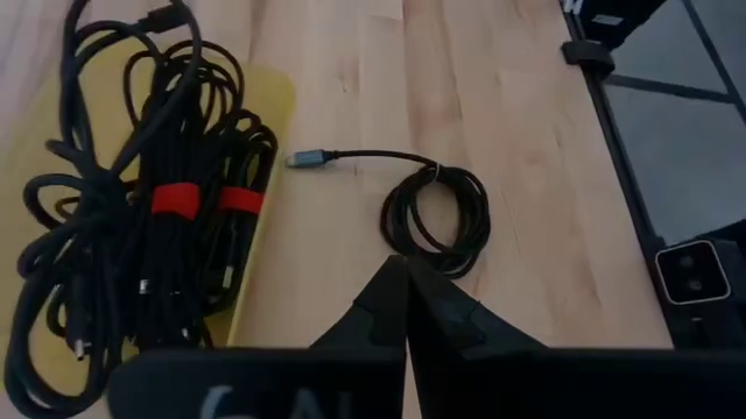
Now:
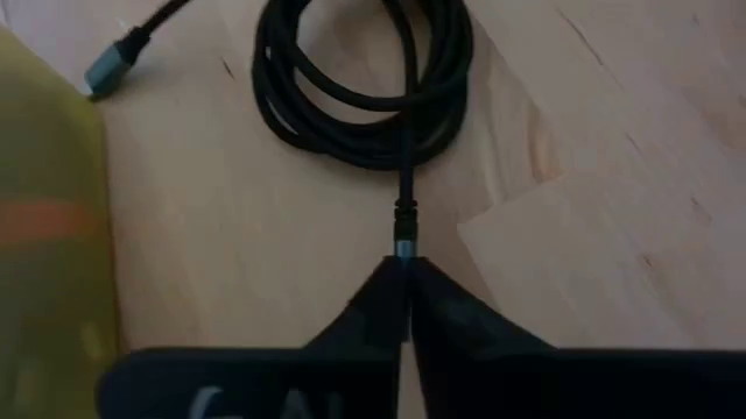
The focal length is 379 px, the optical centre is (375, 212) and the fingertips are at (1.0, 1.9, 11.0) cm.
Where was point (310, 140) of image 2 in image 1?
[404, 251]
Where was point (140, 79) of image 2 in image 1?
[321, 170]
